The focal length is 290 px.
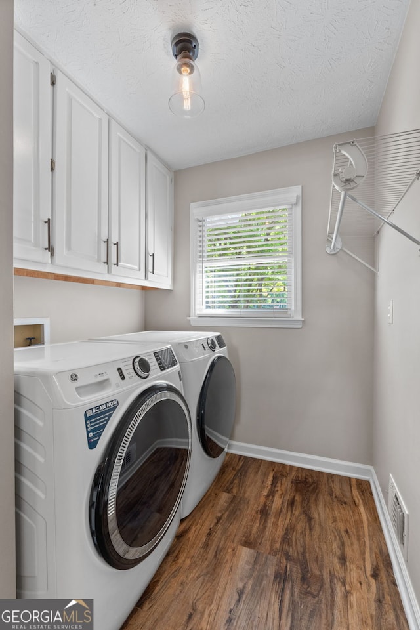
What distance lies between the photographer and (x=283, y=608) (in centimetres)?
115

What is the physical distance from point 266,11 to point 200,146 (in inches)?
41.0

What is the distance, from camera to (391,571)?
1303 mm

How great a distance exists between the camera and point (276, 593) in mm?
1207

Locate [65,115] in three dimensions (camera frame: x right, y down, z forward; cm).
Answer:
(-73, -100, 148)

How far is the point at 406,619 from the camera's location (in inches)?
43.4

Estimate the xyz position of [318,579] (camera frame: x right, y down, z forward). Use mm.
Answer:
(469, 1140, 1268)

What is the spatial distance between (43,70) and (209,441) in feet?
6.72

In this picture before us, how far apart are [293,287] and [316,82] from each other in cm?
122

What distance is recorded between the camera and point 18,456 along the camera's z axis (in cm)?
90

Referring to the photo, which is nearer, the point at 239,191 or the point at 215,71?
the point at 215,71

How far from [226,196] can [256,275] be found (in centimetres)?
70

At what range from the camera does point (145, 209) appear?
7.07 ft

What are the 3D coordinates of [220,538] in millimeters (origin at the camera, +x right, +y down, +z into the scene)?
(55, 1139, 1497)

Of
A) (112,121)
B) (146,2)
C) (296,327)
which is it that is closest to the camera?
(146,2)

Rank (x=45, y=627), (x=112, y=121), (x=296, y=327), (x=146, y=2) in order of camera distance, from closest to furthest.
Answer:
(x=45, y=627) < (x=146, y=2) < (x=112, y=121) < (x=296, y=327)

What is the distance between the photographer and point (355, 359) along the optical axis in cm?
202

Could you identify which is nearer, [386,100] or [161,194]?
[386,100]

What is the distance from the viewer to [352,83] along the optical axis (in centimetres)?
159

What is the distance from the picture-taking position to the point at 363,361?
2002mm

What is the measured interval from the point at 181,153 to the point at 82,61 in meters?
0.93

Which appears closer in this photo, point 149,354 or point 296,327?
point 149,354

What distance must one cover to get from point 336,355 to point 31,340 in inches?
76.6
